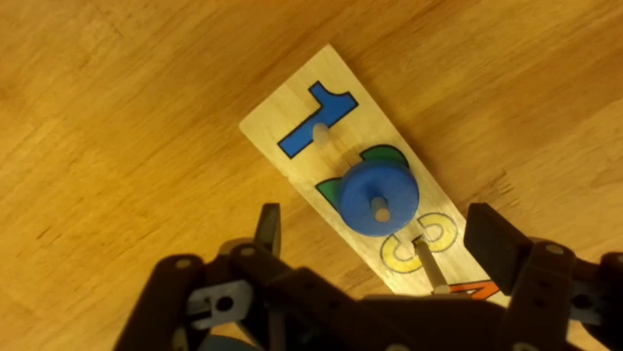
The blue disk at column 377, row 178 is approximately 3.7 cm in width.
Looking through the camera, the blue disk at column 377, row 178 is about 16.0 cm away.
